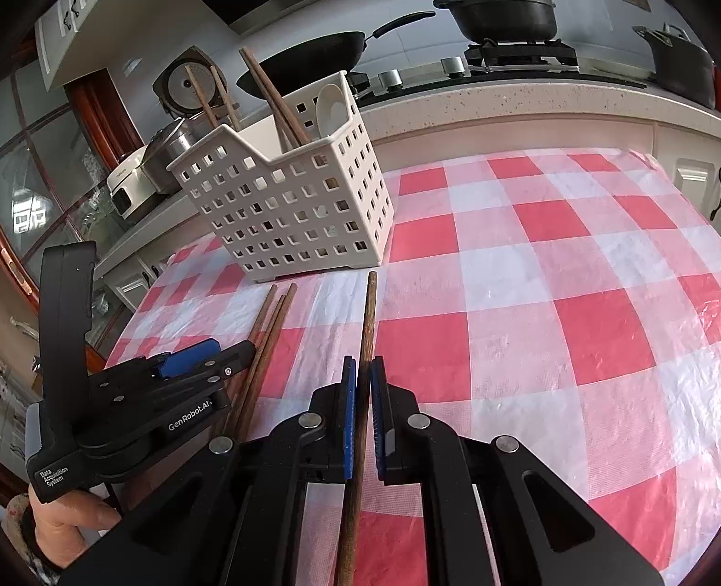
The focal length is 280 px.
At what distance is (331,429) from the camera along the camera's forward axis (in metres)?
0.078

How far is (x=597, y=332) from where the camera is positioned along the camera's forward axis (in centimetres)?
11.7

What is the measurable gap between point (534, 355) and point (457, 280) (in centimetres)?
7.5

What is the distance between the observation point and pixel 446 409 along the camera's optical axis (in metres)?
0.128

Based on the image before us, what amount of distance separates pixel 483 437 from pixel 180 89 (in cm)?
117.0

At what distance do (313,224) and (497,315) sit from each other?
0.142 metres

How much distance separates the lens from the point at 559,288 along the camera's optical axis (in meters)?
0.147

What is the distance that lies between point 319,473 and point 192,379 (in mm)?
95

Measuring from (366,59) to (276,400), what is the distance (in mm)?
934

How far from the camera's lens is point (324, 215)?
0.199 meters

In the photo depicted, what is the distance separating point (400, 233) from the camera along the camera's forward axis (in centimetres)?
24.9

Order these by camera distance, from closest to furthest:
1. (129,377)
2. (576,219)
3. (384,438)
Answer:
(384,438), (129,377), (576,219)

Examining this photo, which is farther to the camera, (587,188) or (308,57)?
(308,57)

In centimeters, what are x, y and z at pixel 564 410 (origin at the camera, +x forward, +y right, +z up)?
(10.0, 9.7, -5.5)

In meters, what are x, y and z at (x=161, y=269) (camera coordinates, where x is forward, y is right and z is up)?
(0.619, -0.528, 0.063)

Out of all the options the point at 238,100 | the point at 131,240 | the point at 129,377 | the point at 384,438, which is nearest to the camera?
the point at 384,438

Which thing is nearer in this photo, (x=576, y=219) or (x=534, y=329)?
(x=534, y=329)

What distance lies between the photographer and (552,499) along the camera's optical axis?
0.143 feet

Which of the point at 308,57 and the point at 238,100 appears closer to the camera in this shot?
the point at 308,57

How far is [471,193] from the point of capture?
257 millimetres

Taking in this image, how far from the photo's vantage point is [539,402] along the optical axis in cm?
11.0

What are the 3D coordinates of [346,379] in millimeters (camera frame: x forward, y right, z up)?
(102, -5, -32)

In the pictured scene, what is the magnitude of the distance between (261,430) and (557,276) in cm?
21.4
